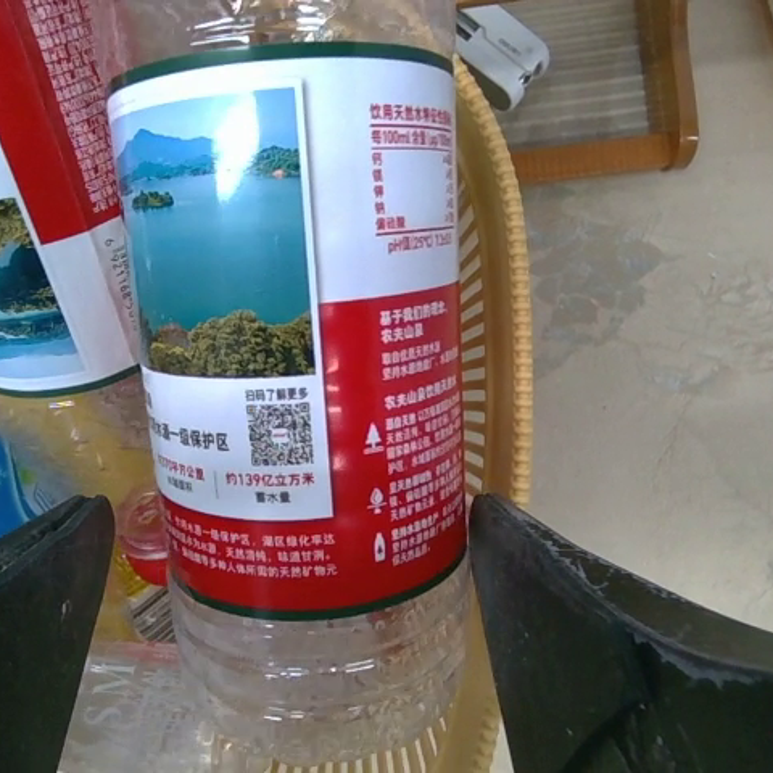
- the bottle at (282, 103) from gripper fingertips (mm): 82
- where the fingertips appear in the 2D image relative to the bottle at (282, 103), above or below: below
